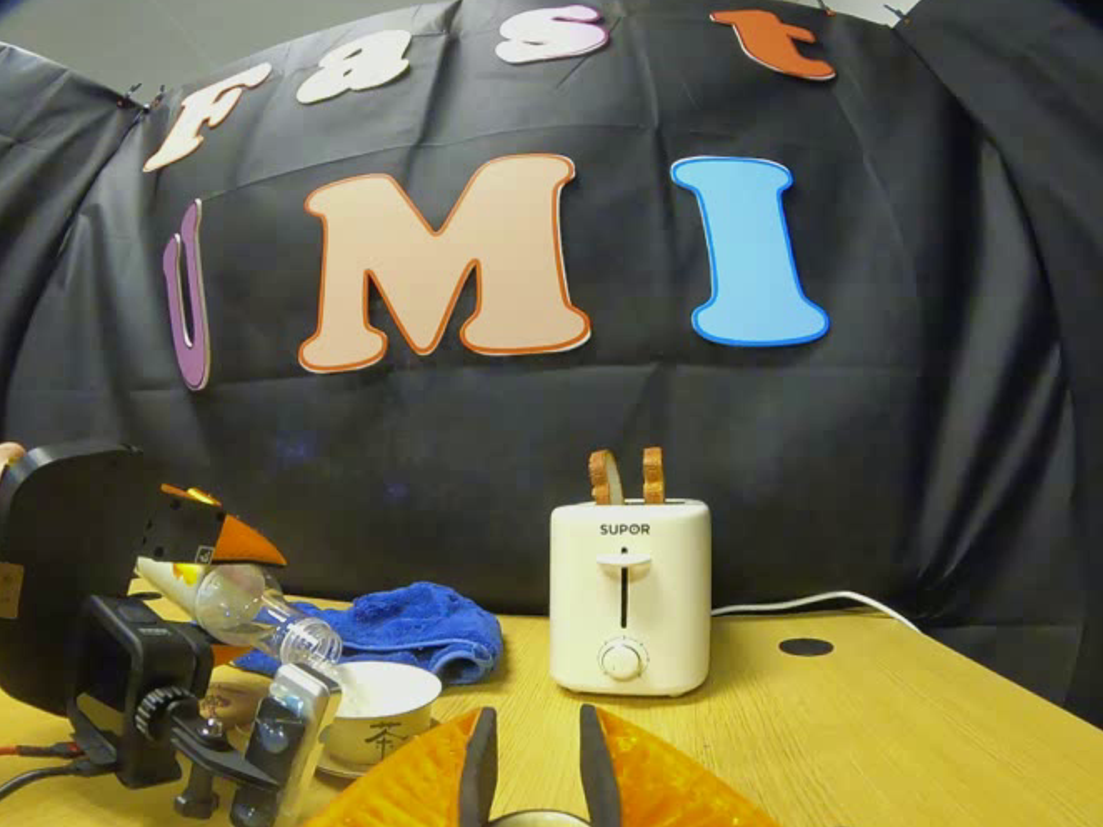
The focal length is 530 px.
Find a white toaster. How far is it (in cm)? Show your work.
Location: (628, 547)
Edge pixels: (550, 596), (710, 596)
Size in the image = 710 - 550 = 160 px
Actual size: about 12.4 cm
Distance from the camera = focal length * actual size / size in the image = 530 * 12.4 / 160 = 41.1 cm
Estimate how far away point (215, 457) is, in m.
0.709
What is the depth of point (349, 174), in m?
0.626
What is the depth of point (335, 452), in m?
0.673
